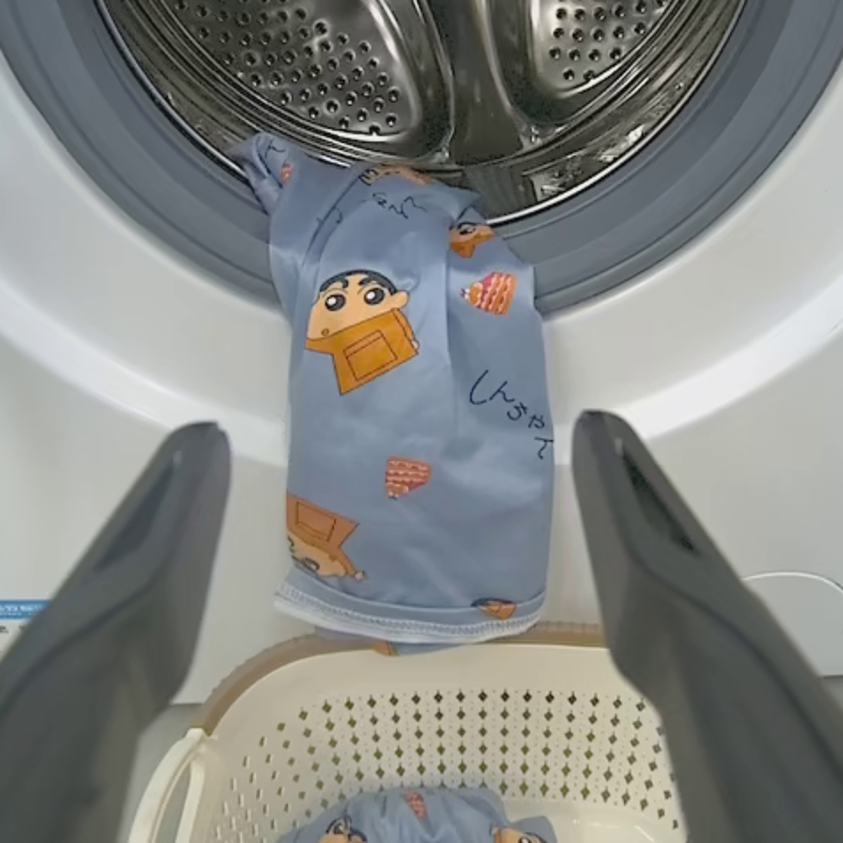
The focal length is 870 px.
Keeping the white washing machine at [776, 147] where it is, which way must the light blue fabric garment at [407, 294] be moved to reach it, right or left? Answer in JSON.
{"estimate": "right"}
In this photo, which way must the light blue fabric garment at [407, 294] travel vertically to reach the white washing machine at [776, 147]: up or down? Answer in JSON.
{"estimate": "up"}
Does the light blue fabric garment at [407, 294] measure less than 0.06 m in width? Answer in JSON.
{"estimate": false}
